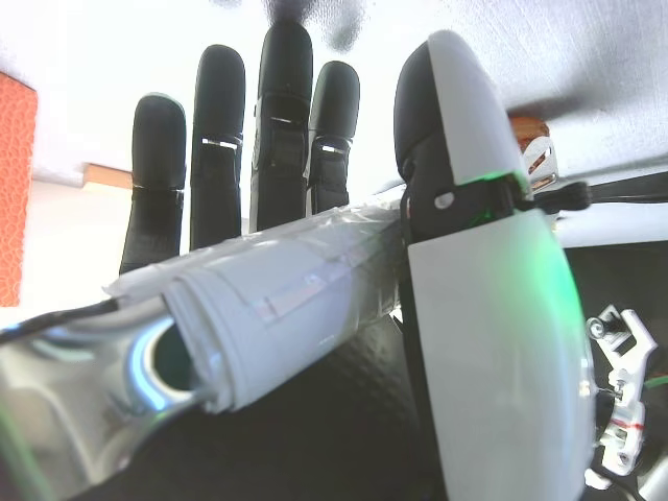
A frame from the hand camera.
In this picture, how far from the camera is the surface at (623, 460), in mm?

253 mm

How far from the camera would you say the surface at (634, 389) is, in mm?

291 mm

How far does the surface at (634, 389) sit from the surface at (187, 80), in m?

0.422 m

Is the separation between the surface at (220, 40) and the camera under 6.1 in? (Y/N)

Y

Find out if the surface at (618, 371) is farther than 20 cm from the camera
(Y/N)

Y

